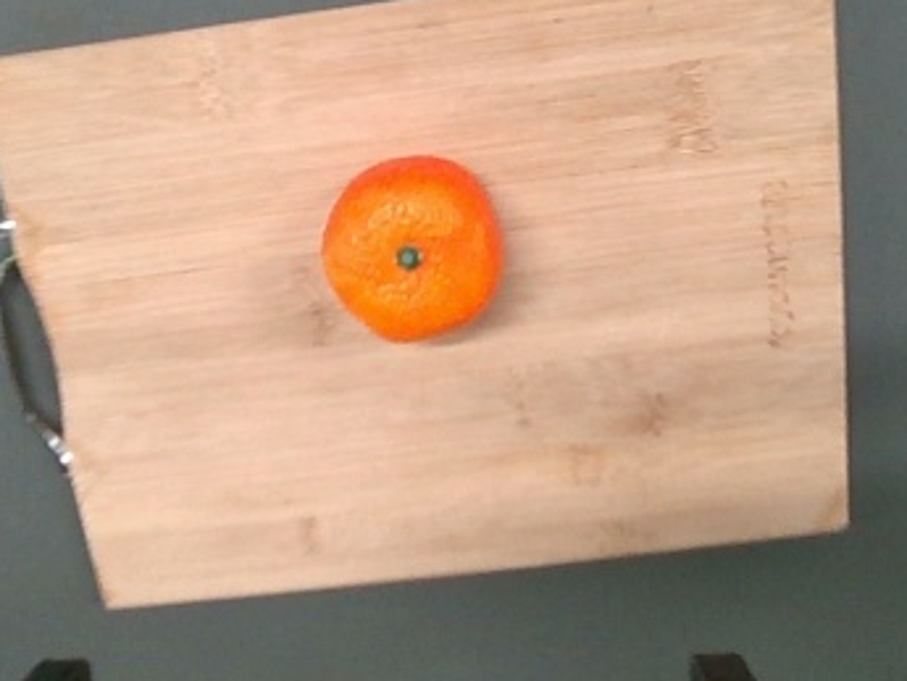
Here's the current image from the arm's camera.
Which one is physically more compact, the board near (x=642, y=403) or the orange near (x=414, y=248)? orange
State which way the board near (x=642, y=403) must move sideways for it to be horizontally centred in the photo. left
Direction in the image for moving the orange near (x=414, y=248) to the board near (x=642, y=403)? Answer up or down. down
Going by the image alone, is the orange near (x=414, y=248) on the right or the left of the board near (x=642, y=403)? left
